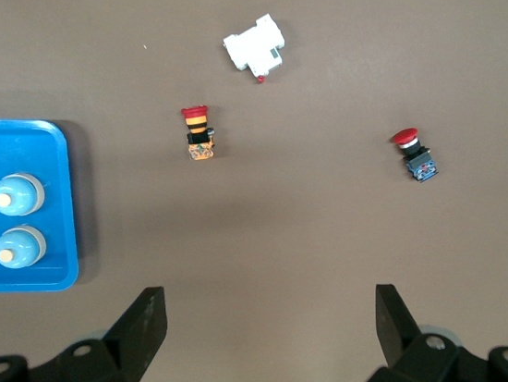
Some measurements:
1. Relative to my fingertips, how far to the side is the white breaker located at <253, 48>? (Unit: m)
Roughly 0.04 m left.
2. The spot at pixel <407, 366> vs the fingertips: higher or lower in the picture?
The spot at pixel <407, 366> is lower in the picture.
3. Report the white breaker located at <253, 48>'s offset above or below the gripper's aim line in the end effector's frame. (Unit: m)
Shift 0.18 m up.
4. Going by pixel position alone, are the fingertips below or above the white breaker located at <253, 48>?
The fingertips appear below the white breaker located at <253, 48> in the 2D image.
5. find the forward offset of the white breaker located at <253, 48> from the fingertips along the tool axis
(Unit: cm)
Looks like 35 cm.
